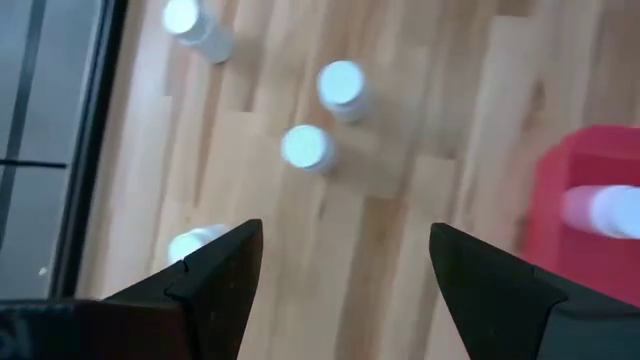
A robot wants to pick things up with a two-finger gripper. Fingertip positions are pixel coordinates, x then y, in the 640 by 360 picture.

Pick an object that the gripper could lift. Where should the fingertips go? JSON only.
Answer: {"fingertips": [[297, 177], [328, 123]]}

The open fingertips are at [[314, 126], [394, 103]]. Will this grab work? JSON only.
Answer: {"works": false, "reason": "slips"}

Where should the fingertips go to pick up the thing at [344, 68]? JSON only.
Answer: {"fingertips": [[314, 108], [375, 82]]}

